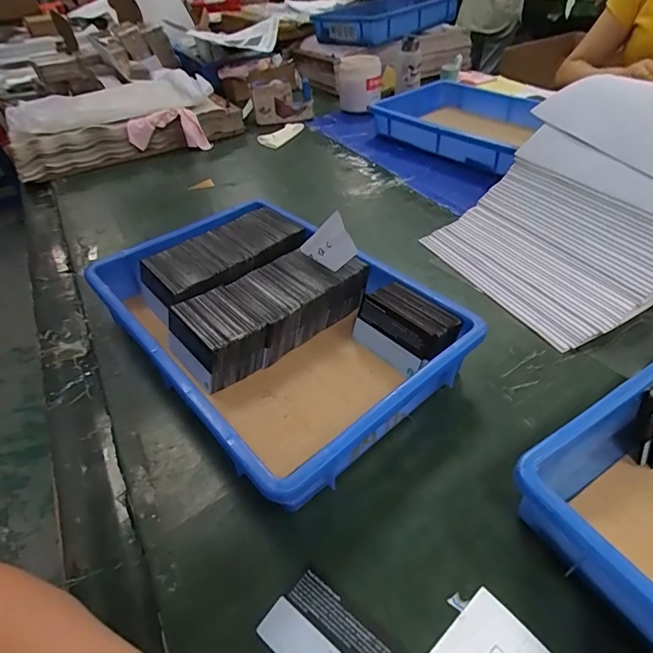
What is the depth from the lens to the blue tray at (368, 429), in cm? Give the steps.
Edges: (126, 248), (334, 487)
Physical span parallel to the image plane ≈ 33.0 cm
Span in the image = √((334 − 126)² + (487 − 248)²) = 317 px
Focal length ≈ 430 px
Depth = focal length × physical span ÷ span in the image = 430 × 33.0 ÷ 317 = 44.8 cm
